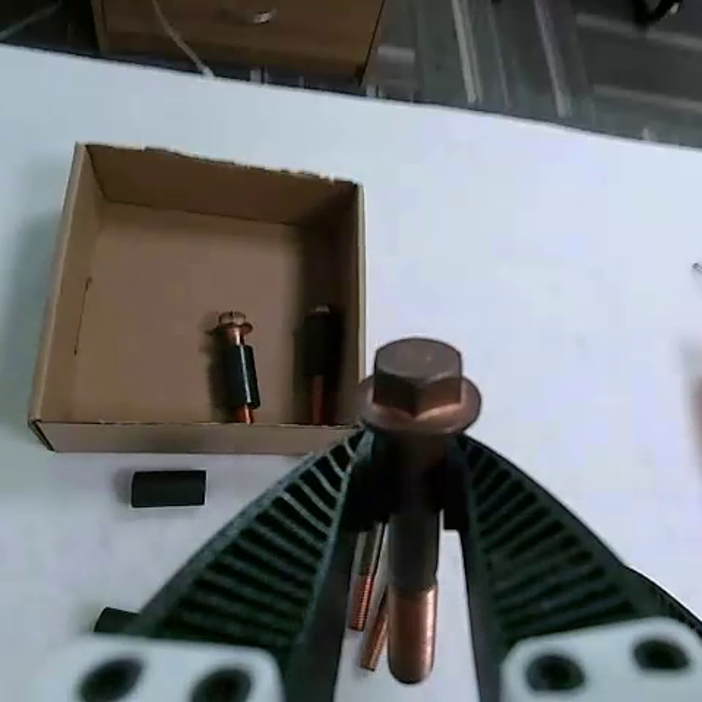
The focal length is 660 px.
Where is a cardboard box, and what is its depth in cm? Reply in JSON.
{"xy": [65, 293], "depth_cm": 35.0}
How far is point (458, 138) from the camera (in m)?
0.535
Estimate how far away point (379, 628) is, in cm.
35.1
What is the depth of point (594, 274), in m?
0.517
